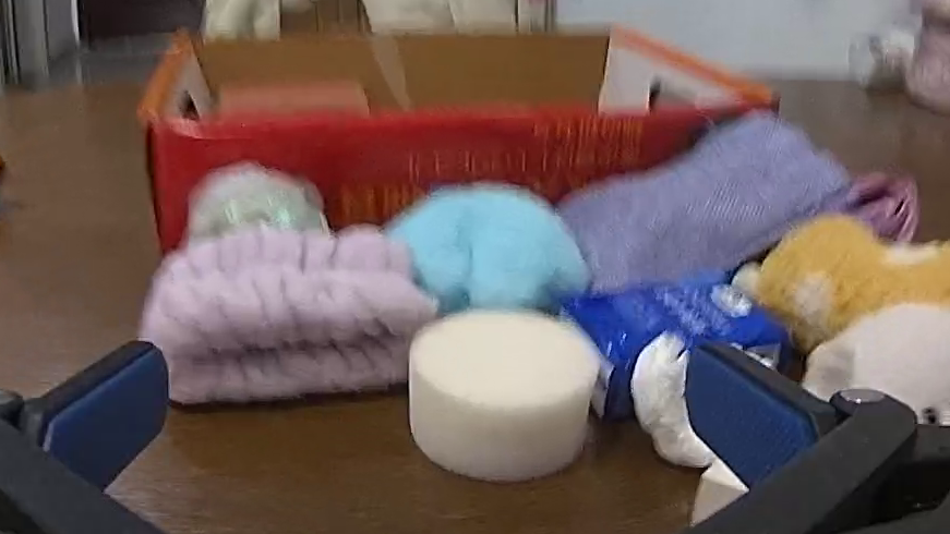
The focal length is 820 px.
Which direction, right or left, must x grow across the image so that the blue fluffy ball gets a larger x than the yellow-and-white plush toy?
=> Left.
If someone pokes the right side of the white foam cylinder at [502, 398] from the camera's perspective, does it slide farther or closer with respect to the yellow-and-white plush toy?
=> Farther.
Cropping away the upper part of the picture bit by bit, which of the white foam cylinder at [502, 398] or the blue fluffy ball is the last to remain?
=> The white foam cylinder.
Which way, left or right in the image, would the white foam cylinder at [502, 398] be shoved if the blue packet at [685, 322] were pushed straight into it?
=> Left.
